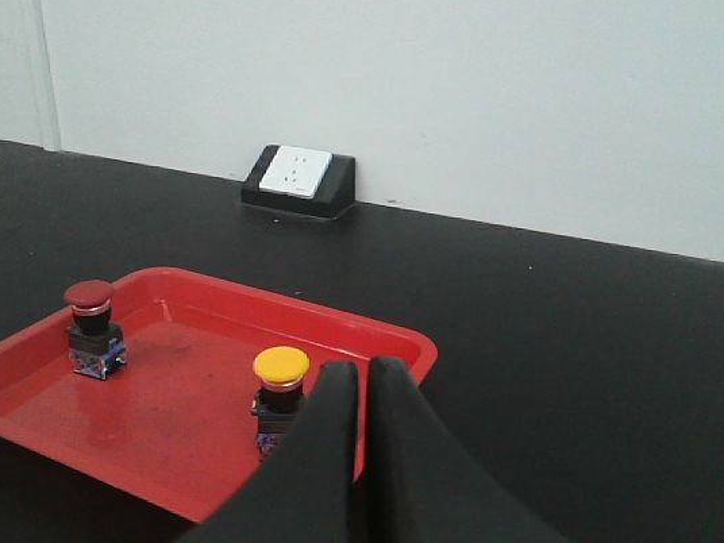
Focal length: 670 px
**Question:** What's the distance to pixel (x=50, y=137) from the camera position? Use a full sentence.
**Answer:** The camera sees pixel (x=50, y=137) at a depth of 117.8 cm.

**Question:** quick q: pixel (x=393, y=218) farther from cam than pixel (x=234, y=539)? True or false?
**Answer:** True

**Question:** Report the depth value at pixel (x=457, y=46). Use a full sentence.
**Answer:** From the viewpoint of this photo, pixel (x=457, y=46) is 85.9 cm away.

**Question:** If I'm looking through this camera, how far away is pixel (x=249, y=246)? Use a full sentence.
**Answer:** Pixel (x=249, y=246) sits 83.5 cm from the camera.

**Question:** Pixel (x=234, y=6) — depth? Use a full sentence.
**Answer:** The range from the camera to pixel (x=234, y=6) is 95.2 cm.

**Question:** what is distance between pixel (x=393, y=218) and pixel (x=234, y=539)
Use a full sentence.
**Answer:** The 3D distance between pixel (x=393, y=218) and pixel (x=234, y=539) comes to 88.3 cm.

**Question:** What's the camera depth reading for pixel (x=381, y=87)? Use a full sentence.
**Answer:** The depth of pixel (x=381, y=87) is 92.0 cm.

